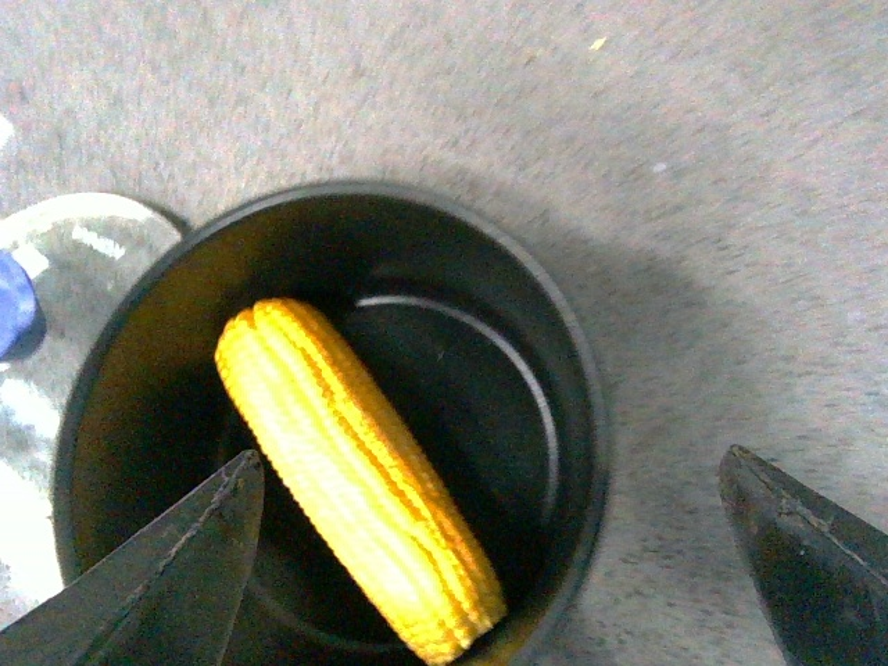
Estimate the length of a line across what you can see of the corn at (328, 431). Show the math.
True size ≈ 14.4 cm
Edges: (245, 311), (473, 639)
Size in the image = √((473 - 245)² + (639 - 311)²) = 399 px
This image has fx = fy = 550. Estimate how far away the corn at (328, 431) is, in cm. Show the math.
Distance = focal length · true size / size in the image = 550 · 14.4 / 399 = 19.8 cm
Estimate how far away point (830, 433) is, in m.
0.218
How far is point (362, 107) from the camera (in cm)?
29.9
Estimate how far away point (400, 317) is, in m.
0.252
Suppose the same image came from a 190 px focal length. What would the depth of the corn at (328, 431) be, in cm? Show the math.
Distance = focal length · true size / size in the image = 190 · 14.4 / 399 = 6.9 cm
